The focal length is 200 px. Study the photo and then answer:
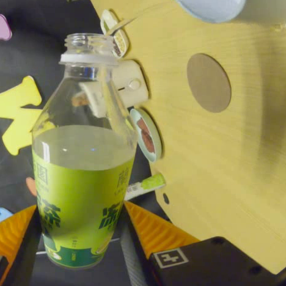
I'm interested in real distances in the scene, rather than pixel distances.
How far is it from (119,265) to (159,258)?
995 mm

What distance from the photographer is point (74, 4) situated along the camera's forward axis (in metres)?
0.601

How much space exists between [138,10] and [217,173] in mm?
496

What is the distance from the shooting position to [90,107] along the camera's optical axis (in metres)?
0.089

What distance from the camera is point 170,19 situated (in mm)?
313

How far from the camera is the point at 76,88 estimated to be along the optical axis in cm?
8.9

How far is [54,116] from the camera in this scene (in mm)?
86

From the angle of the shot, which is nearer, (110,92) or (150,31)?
(110,92)

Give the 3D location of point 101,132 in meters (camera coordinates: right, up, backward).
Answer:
(-0.019, 0.006, -0.090)

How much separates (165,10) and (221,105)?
0.235 metres

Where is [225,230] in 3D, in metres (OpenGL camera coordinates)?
(0.240, -0.260, -0.435)

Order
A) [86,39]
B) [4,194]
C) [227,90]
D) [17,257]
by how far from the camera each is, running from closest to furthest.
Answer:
[17,257], [86,39], [227,90], [4,194]

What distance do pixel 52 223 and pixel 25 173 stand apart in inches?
35.10

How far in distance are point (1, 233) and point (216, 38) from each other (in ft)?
1.119

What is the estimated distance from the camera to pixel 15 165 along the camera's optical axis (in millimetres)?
798

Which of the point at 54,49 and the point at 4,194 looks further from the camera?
the point at 4,194

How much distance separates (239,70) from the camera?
23.5 centimetres

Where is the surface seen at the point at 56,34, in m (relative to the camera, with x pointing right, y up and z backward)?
(-0.324, 0.517, -0.636)

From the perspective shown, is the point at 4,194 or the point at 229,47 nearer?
the point at 229,47

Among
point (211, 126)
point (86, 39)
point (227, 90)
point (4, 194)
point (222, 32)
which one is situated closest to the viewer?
point (86, 39)

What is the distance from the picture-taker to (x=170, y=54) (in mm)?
407

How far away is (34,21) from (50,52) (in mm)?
188

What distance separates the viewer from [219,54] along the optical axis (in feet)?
0.839
